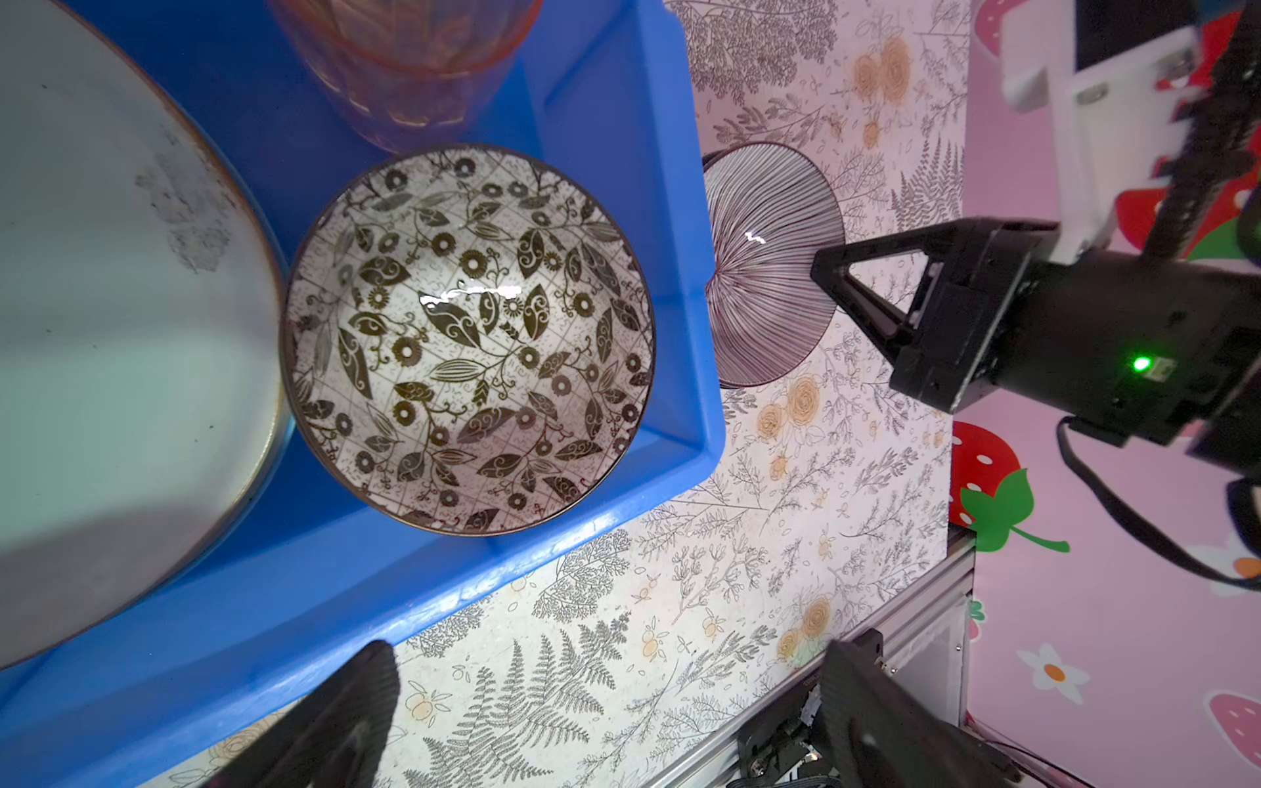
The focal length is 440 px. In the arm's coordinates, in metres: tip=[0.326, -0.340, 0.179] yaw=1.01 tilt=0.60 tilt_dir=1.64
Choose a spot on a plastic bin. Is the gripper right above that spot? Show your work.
Plastic bin: at (321, 578)
Spot straight below the gripper: (507, 541)
Offset right in the picture ≈ -0.060 m
Offset up in the picture ≈ -0.016 m
Picture right, in the arm's axes = (cos(yaw), sin(yaw)) = (cos(1.01), sin(1.01)) = (0.532, 0.847)
Picture up, in the arm's axes = (-sin(yaw), cos(yaw)) = (-0.847, 0.532)
Move = offset right · picture right + offset up · picture up = -0.060 · (0.532, 0.847) + (-0.016) · (-0.847, 0.532) = (-0.018, -0.059) m
Goal = tip + move = (0.326, -0.340) + (-0.018, -0.059) = (0.308, -0.399) m
Length of the move = √((-0.018)² + (-0.059)²) = 0.062 m
Lined up (within 0.02 m)? 0.062 ≥ 0.02, so no
